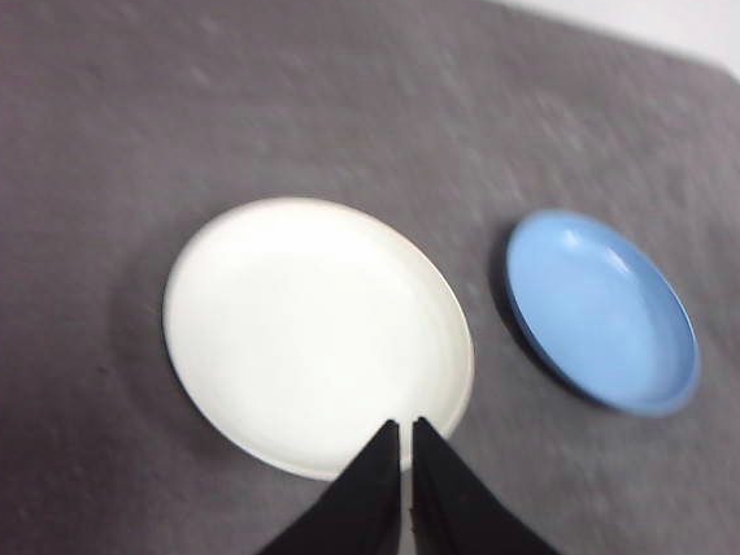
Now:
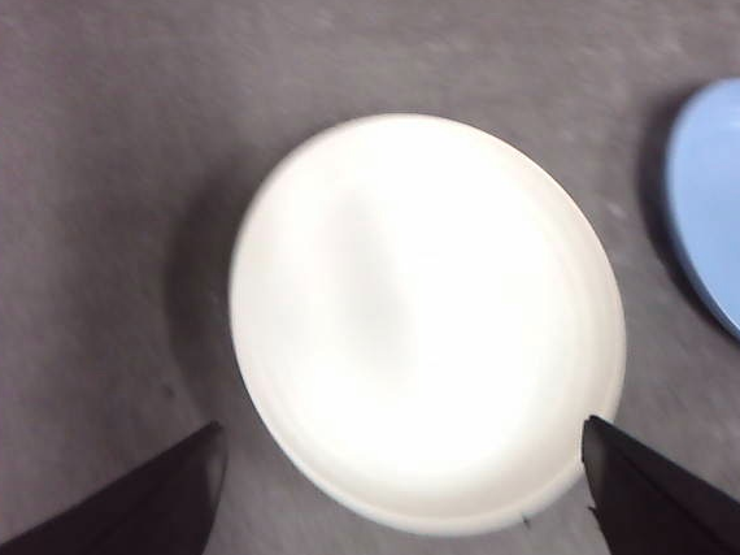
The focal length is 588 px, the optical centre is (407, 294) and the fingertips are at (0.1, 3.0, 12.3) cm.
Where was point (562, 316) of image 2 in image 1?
[428, 349]
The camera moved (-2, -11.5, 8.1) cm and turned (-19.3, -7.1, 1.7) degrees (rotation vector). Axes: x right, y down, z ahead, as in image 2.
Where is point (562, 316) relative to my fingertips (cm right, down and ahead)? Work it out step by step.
Same point in image 1: (428, 349)
Lens distortion: small
With the camera's turn undone = (428, 349) rotated by (19.3, 7.1, -1.7) degrees = (503, 145)
Parallax in y = 145 − 316 = -171 px
Pixels from centre = 145 − 294 = -149 px
Depth = (focal length × move down − pixels from centre × move ahead) / parallax = (588 × (-11.5) − (-149) × 8.1) / (-171) = (-6762 − (-1206.9)) / (-171) = -5555.1 / (-171) = 32.5 cm
Right of the camera = (x − centre x) × depth / focal length = (562 − 407) × 32.5 / 588 = 8.6 cm
Down from the camera = (y − centre y) × depth / focal length = (316 − 294) × 32.5 / 588 = 1.2 cm
From the fingertips = (right, down, depth) − fingertips = (8.6, 1.2, 32.5) − (0.1, 3.0, 12.3) = (8.5, -1.8, 20.2) cm
Between the fingers? no
